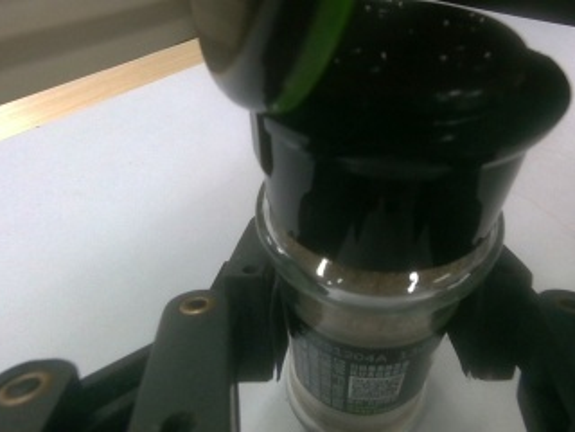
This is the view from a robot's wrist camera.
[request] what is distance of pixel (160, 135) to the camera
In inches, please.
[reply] 9in
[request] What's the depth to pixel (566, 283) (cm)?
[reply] 14cm
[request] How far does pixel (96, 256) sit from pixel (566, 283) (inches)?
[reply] 7in
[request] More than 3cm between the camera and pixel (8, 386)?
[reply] Yes
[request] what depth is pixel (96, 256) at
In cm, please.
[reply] 17cm
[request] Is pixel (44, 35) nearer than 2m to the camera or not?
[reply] Yes
